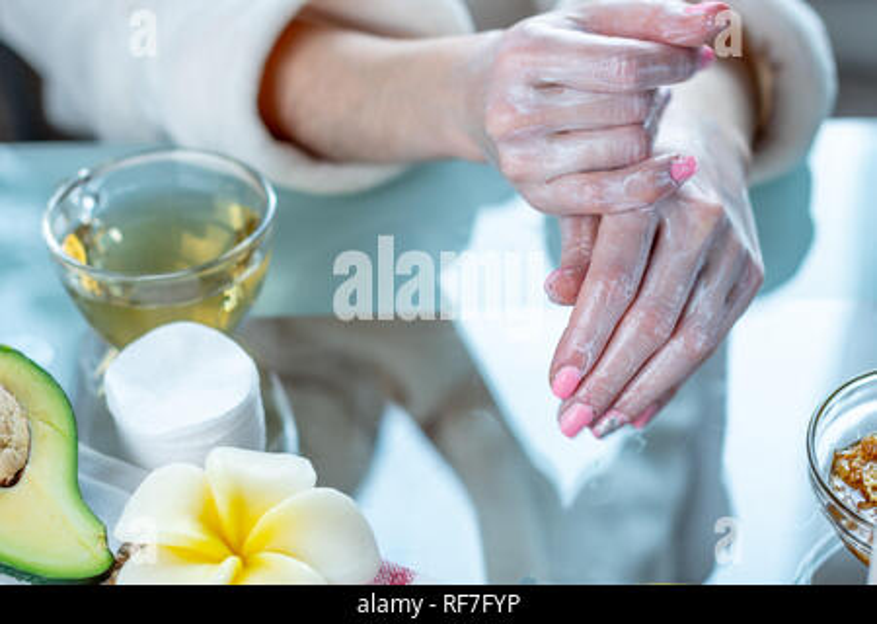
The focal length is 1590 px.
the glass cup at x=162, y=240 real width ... 9.3 centimetres
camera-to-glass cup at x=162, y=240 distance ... 66.8 centimetres
